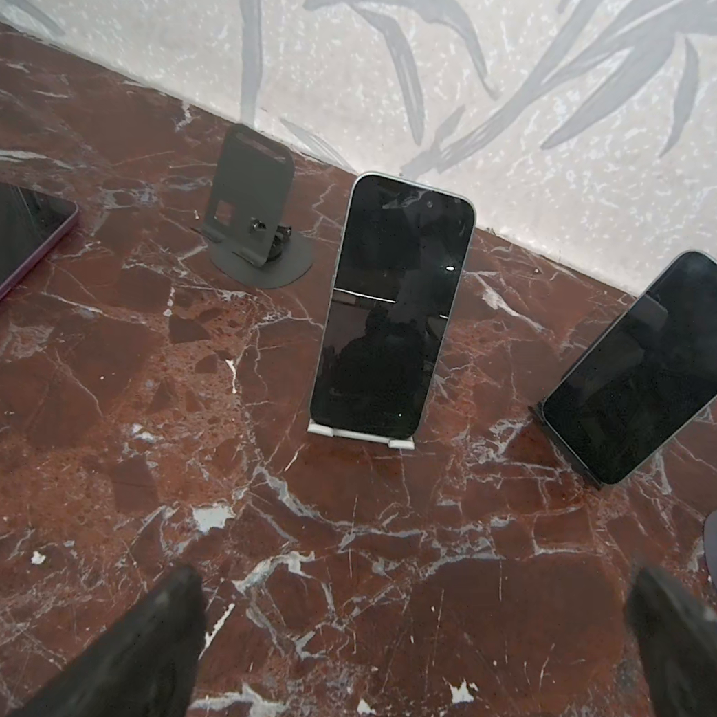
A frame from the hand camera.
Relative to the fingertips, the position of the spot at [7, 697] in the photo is lower.
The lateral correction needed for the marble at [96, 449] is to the left.
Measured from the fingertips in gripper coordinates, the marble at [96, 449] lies 178 mm to the left, 93 mm down and 148 mm forward.
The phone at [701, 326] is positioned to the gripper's right.
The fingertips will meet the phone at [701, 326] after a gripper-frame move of 182 mm to the right, 43 mm down and 191 mm forward.
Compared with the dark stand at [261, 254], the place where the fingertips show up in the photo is lower.
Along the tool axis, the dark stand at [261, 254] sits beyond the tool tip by 278 mm.
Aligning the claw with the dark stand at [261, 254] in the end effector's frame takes 111 mm to the left and 29 mm down.
